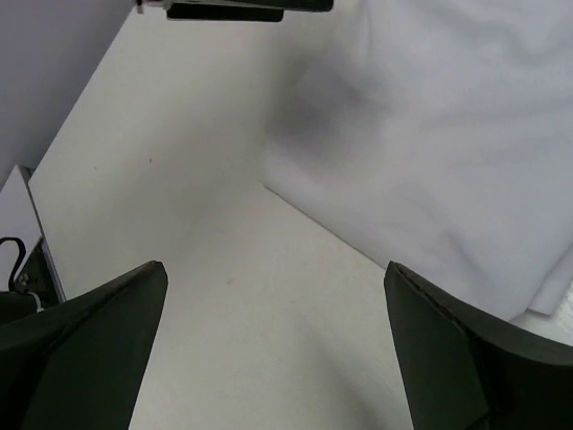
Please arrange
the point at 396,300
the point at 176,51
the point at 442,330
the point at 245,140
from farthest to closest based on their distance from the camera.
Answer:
the point at 176,51
the point at 245,140
the point at 396,300
the point at 442,330

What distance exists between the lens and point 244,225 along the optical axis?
364 millimetres

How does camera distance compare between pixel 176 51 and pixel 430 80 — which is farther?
pixel 176 51

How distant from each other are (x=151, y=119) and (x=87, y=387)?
44.9cm

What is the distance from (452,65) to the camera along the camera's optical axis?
0.940ft

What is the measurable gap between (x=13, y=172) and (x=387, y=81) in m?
0.658

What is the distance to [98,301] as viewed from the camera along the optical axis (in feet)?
0.330

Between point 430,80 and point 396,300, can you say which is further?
point 430,80

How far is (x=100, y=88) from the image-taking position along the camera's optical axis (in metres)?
0.597

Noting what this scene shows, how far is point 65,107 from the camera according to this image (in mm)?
679

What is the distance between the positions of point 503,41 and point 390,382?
0.235 meters

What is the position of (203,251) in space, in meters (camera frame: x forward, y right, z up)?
(0.386, -0.078, -0.035)

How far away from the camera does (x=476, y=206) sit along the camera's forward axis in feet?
0.829

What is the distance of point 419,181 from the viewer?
0.915 ft

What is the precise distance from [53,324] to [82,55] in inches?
26.87

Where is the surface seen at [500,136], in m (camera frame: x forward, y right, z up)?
(0.255, 0.134, 0.049)

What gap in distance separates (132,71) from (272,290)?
392 millimetres

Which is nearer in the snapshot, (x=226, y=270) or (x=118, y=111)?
(x=226, y=270)

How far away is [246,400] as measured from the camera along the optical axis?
31.6cm

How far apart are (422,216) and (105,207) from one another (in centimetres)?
39.5

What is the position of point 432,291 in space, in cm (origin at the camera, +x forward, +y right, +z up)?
(11.1, 4.0, -2.1)

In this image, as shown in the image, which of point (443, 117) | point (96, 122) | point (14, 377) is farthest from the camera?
point (96, 122)

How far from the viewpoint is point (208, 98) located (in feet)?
1.446
